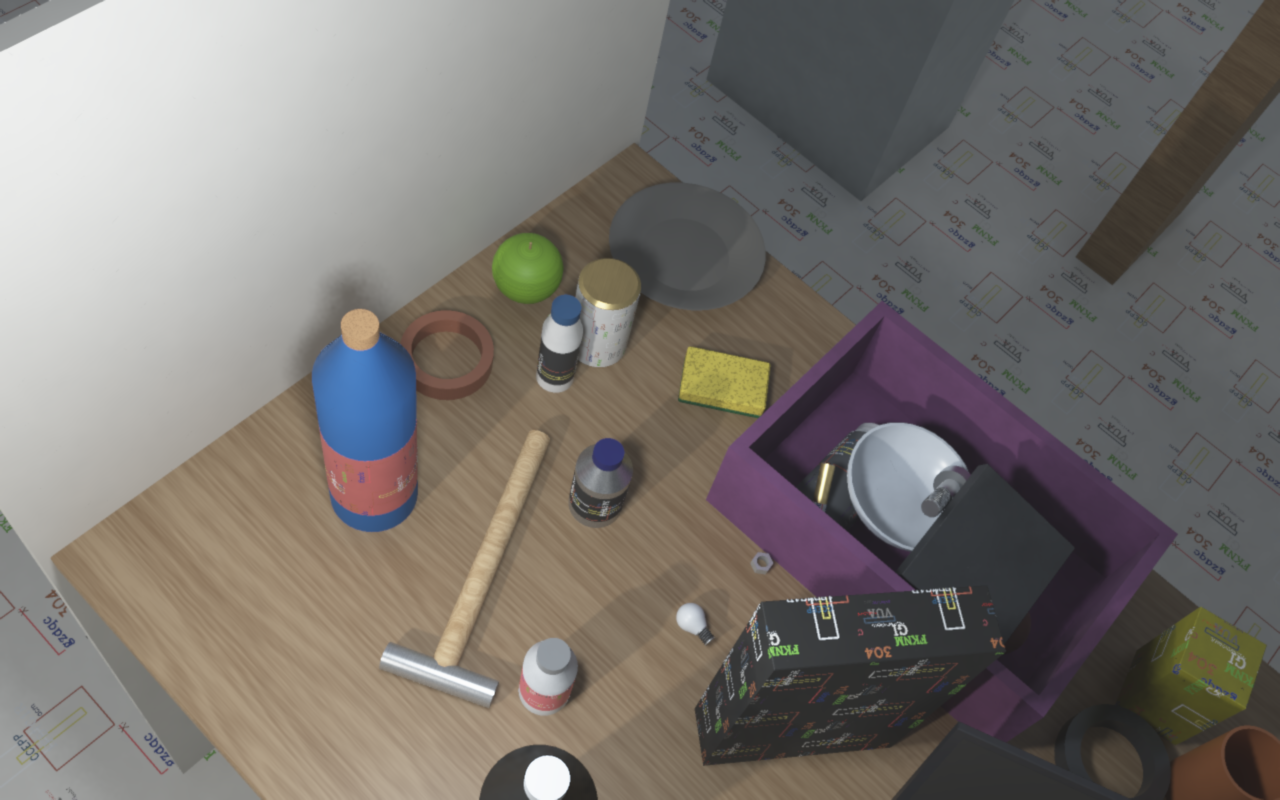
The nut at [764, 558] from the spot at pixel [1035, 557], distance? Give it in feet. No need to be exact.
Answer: I get 1 ft.
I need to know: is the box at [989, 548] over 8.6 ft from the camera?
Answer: No.
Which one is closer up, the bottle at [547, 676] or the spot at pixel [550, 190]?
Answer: Closer: the bottle at [547, 676]
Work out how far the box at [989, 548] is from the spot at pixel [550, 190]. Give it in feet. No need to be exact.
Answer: Close to 2 ft.
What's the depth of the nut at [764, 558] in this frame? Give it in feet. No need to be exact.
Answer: 4 ft.
